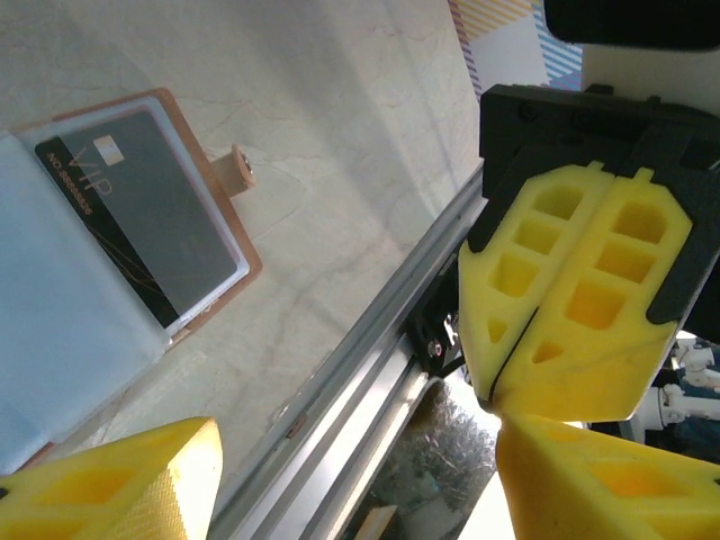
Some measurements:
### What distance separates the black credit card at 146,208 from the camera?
~19.1cm.

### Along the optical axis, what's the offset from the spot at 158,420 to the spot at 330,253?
~10.9cm.

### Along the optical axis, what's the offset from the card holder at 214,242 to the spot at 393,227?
~15.5cm.

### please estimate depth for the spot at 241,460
~22.7cm.

